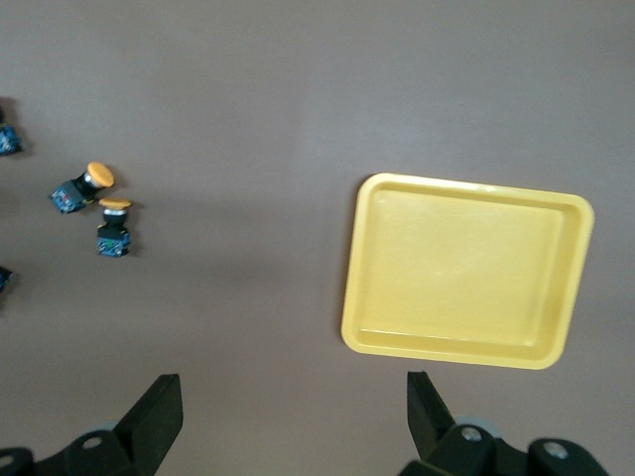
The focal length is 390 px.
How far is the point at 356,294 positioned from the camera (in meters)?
0.553

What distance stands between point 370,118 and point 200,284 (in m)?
0.341

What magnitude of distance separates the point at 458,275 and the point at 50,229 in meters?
0.603

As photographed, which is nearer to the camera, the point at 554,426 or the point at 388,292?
the point at 388,292

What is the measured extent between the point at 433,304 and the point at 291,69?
1.291ft

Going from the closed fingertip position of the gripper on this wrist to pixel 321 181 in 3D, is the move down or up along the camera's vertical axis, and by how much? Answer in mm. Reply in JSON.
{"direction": "up", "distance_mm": 141}

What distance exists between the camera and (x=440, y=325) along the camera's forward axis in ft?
1.913

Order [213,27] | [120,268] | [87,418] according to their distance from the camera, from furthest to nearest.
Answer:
[87,418]
[120,268]
[213,27]

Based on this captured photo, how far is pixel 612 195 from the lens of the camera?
549 mm

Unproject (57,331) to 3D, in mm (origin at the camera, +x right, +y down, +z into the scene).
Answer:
(-401, 141, 580)

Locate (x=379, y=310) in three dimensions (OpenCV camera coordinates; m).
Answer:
(0.090, 0.107, 0.578)

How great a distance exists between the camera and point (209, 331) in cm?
58.1

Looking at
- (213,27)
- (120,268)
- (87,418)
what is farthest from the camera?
(87,418)

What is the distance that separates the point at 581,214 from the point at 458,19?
317mm

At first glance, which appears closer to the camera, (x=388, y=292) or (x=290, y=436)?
(x=388, y=292)

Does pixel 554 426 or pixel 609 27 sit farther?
pixel 554 426

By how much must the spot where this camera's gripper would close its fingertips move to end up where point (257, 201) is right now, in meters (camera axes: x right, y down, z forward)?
(-0.078, -0.114, 0.385)

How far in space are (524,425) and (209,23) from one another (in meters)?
0.764

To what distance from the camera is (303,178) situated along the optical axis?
543 mm

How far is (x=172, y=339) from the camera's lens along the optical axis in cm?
58.3

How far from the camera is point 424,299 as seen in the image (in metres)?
0.575

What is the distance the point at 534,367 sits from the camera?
57.0 centimetres

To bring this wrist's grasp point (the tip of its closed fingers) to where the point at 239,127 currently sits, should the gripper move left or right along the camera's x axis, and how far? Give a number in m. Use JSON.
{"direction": "left", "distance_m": 0.100}

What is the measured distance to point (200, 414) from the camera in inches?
23.79

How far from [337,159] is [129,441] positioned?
467 mm

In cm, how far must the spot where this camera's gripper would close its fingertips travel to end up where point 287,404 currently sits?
48.4

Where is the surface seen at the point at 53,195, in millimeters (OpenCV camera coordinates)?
(-364, -60, 518)
